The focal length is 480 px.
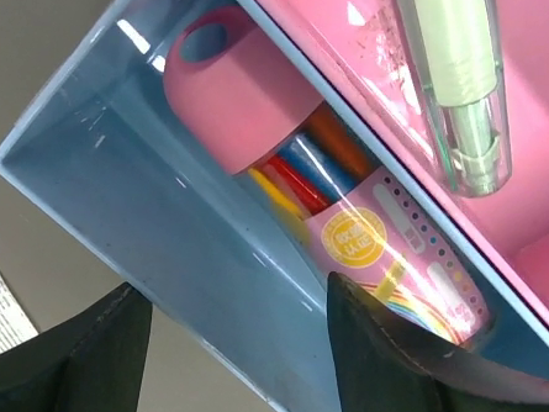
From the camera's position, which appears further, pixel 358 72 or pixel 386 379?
pixel 358 72

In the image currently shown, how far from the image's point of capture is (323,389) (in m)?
0.169

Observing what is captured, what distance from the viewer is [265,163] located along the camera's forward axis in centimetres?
14.8

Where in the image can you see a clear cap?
(457, 62)

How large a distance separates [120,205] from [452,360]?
0.332ft

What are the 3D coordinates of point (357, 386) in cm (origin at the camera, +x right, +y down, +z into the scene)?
(1.9, 4.1, 11.0)

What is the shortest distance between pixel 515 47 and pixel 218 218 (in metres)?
0.122

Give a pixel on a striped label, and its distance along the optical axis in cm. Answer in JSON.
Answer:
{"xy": [411, 296], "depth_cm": 15.4}

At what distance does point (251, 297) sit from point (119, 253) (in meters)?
0.058

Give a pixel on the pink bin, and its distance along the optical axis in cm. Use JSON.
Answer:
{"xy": [326, 1], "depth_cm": 16.9}

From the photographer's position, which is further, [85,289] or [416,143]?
[85,289]

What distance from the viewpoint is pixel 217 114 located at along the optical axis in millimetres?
139

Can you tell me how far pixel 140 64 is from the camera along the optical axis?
167 mm

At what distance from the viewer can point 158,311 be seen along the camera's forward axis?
0.209 meters

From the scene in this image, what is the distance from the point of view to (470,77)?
166 mm

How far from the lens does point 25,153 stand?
122mm

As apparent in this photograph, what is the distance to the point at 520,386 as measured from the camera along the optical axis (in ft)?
0.221

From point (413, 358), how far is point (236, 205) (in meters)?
0.117

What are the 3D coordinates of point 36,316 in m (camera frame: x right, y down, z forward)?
(-0.109, 0.050, 0.209)

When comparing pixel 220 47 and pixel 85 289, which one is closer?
pixel 220 47
